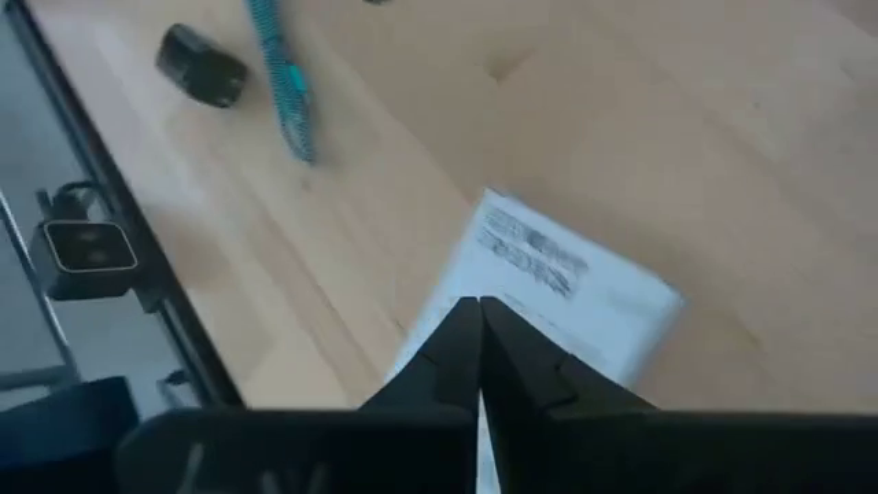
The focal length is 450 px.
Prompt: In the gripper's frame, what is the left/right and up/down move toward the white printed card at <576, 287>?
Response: right 46 mm, down 25 mm

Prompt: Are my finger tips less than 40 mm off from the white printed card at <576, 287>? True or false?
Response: false

